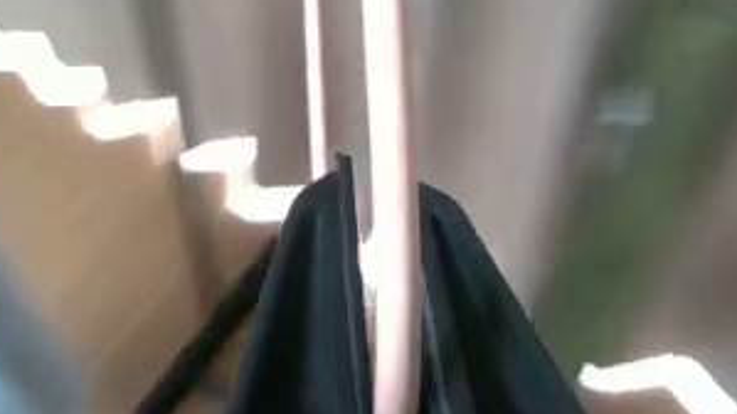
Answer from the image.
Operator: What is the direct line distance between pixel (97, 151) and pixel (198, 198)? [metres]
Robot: 0.21 m
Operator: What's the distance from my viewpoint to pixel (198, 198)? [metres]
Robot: 1.31 m
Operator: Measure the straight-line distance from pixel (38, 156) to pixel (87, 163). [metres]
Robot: 0.09 m
